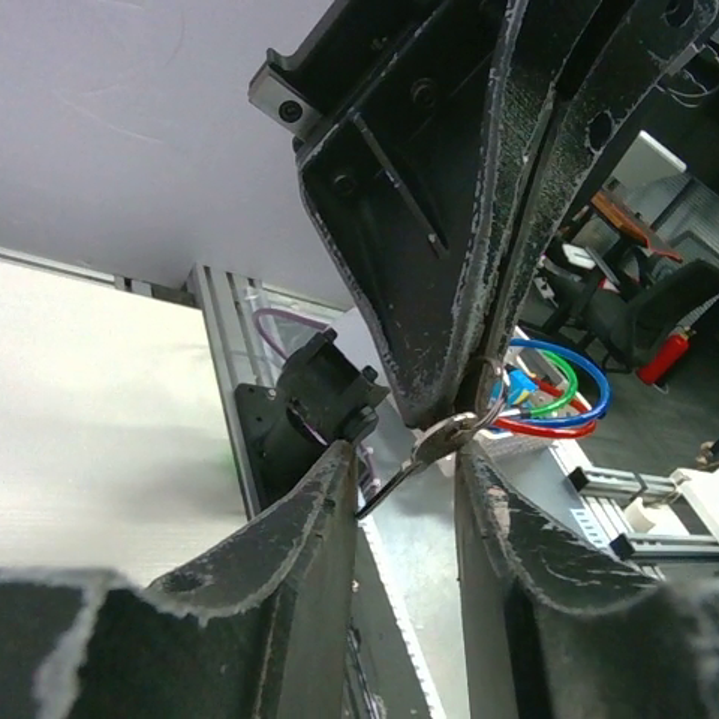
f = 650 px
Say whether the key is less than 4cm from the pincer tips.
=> Yes.
